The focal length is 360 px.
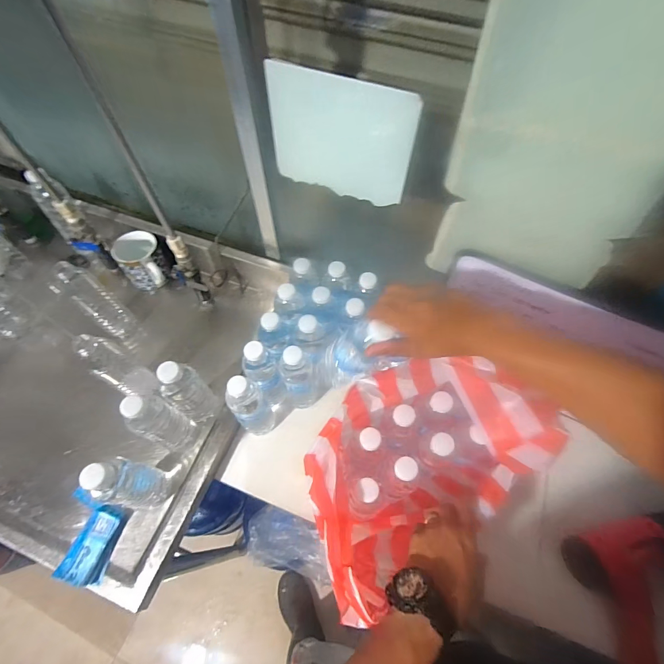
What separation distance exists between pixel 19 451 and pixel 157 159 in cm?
62.3

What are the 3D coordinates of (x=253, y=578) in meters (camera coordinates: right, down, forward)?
(-0.280, 0.878, 1.287)

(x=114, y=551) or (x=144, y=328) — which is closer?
(x=114, y=551)

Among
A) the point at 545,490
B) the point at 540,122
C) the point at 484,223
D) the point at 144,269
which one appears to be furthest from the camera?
the point at 144,269

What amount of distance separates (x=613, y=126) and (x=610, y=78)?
0.165ft

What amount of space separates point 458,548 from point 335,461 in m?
0.174

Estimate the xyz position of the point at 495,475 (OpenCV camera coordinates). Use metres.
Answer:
(0.224, 0.196, 0.495)

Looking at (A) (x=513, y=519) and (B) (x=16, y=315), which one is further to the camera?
(B) (x=16, y=315)

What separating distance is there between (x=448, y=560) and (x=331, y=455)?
178 mm

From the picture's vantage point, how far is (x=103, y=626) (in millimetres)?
1242

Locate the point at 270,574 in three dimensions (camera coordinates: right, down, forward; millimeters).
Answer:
(-218, 858, 1276)

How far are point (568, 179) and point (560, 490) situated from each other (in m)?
0.513

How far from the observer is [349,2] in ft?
1.909

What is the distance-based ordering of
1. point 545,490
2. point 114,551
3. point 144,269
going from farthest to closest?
point 144,269 → point 545,490 → point 114,551

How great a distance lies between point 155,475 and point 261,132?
55.0 centimetres

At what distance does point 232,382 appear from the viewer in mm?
556

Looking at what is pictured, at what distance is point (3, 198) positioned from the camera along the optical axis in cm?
81.3

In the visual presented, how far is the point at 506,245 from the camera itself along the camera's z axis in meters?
0.533

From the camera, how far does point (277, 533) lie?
0.941m

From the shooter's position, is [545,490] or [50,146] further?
[50,146]

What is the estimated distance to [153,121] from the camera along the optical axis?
0.646m

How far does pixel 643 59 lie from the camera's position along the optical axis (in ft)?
1.085

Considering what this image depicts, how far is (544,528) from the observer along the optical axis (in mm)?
625
